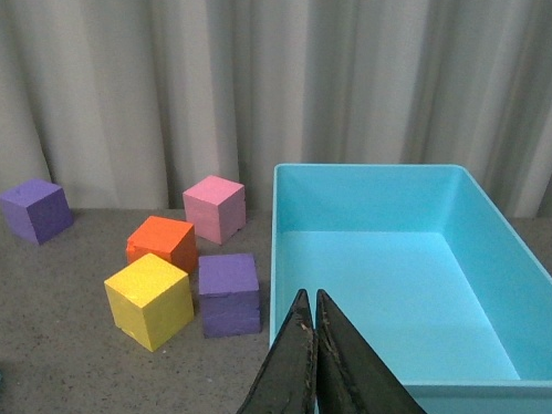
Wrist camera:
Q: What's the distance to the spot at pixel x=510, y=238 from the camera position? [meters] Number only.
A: 0.438
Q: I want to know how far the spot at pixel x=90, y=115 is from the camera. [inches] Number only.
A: 23.2
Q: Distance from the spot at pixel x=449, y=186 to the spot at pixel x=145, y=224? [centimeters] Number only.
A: 38.7
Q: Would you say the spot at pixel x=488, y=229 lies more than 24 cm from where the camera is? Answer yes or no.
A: yes
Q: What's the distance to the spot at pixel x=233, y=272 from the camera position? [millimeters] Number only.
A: 442
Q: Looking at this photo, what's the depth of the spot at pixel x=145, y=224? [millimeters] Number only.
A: 519
